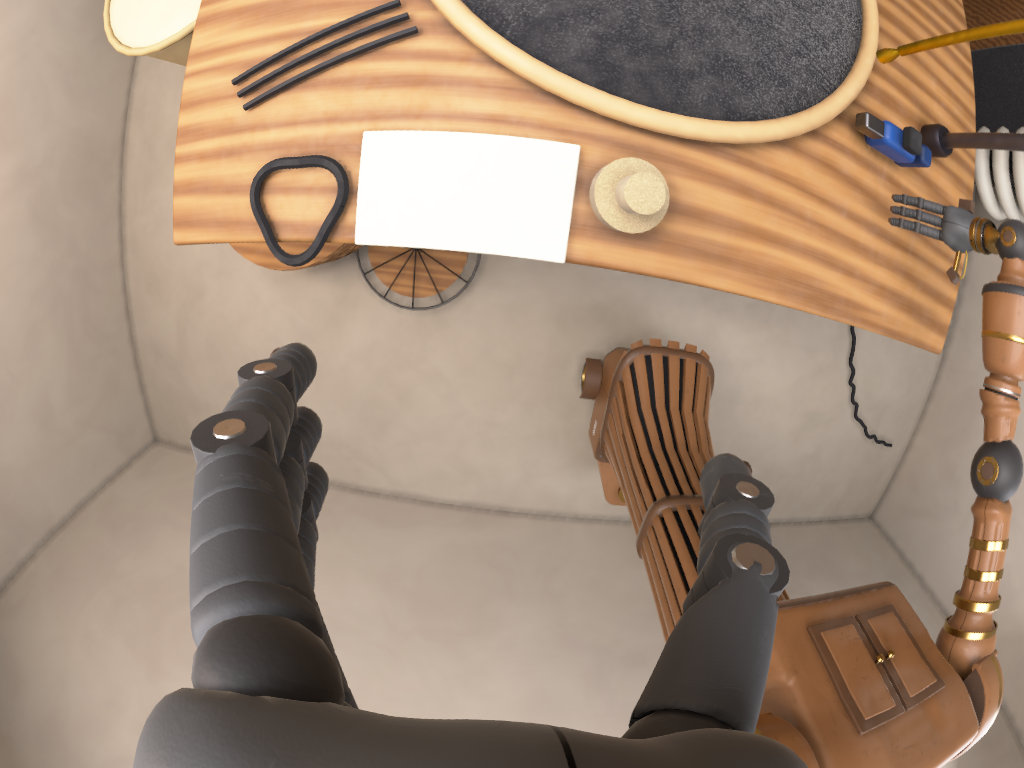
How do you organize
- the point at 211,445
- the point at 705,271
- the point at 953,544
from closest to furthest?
1. the point at 211,445
2. the point at 705,271
3. the point at 953,544

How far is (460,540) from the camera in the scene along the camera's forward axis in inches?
62.05

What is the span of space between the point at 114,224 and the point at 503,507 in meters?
2.340

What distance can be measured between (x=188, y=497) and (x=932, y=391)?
12.632ft

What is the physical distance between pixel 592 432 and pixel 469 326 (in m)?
0.574

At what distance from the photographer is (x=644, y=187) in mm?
493

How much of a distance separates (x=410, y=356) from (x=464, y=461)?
1.609ft

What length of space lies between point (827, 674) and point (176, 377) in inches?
95.29

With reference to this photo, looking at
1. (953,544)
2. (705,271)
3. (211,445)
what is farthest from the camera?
(953,544)

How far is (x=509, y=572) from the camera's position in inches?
57.05

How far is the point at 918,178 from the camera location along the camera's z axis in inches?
20.48

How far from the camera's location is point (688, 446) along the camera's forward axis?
1059 millimetres

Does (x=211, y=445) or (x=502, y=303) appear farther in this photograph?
(x=502, y=303)

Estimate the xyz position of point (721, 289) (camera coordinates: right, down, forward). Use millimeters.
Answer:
(377, -170, 668)

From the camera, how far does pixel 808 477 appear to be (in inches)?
66.31

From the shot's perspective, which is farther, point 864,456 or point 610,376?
point 864,456

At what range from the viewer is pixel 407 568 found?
139.8 centimetres

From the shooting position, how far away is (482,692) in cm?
97.9

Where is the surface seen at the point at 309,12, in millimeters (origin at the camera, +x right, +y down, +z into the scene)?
(-369, -677, 473)

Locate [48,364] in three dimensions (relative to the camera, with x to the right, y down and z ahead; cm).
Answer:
(-197.6, -8.3, 95.9)

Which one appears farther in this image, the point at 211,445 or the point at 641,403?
the point at 641,403

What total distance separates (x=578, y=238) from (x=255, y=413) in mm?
640

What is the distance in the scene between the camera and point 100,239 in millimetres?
1155
